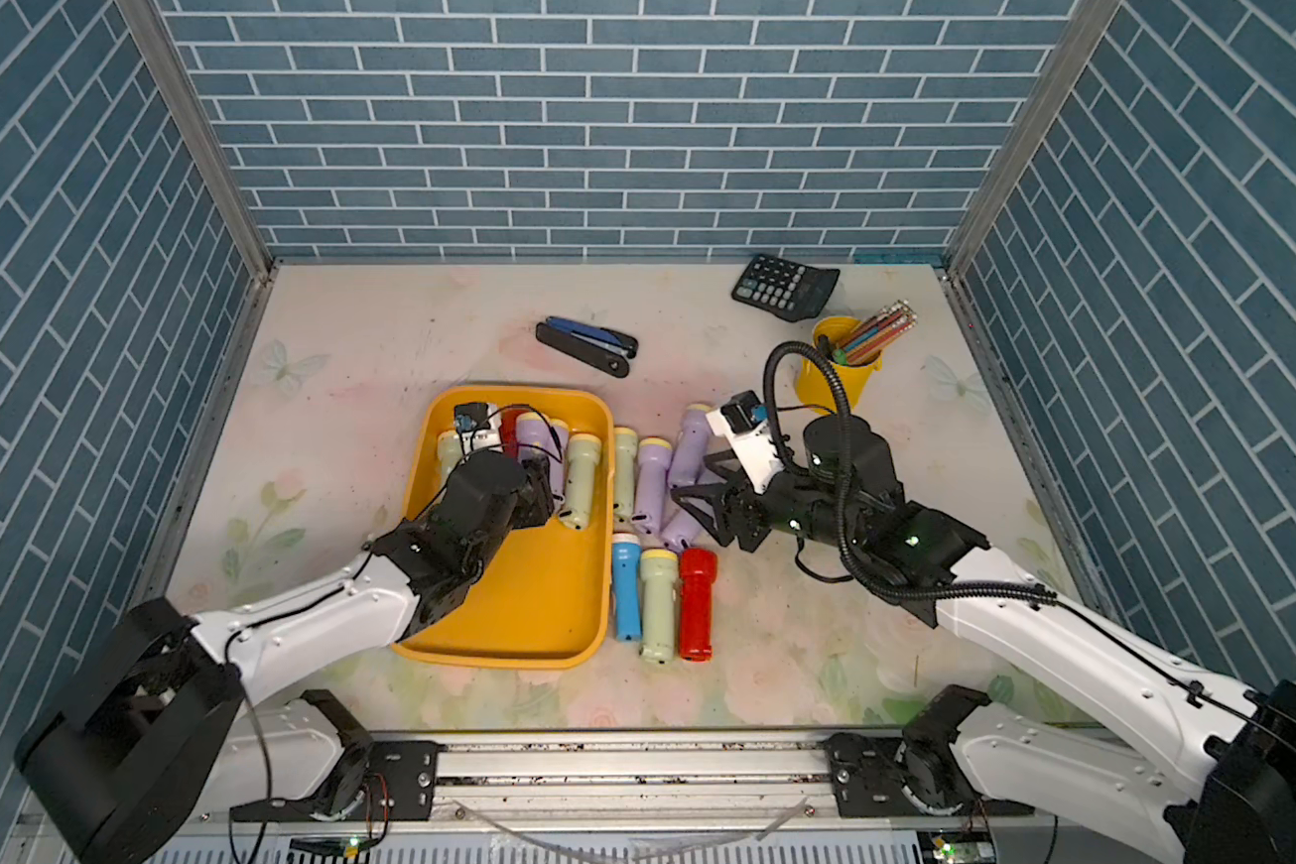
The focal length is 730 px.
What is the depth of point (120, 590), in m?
0.904
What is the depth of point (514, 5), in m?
0.942
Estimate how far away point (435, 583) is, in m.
0.618
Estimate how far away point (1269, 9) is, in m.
0.714
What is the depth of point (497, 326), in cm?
115.1
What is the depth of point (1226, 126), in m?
0.754
